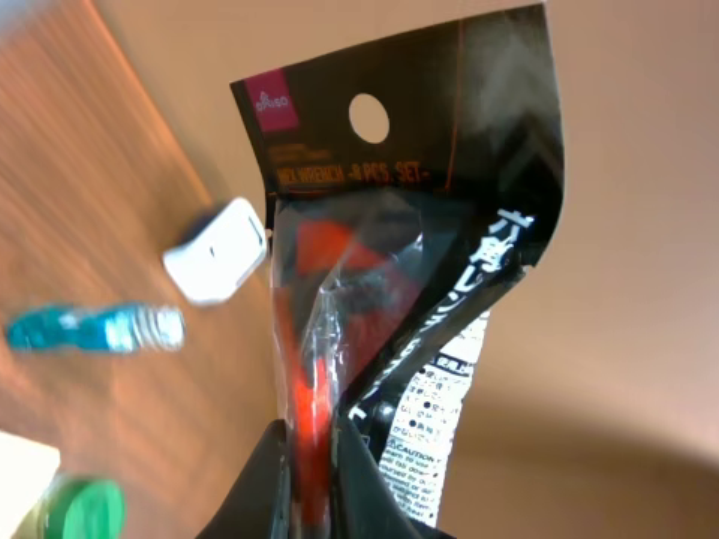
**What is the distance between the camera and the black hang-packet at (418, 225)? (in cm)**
approx. 12.7cm

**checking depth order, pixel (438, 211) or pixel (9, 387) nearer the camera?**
pixel (438, 211)

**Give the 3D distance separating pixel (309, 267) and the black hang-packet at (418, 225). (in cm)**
approx. 3.0cm

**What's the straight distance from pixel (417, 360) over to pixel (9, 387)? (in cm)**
approx. 45.8cm

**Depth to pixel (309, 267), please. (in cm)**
approx. 12.1cm

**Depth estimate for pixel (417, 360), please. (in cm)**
approx. 11.6cm

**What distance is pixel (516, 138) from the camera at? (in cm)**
approx. 11.5cm

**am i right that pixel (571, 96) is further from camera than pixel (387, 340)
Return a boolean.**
true

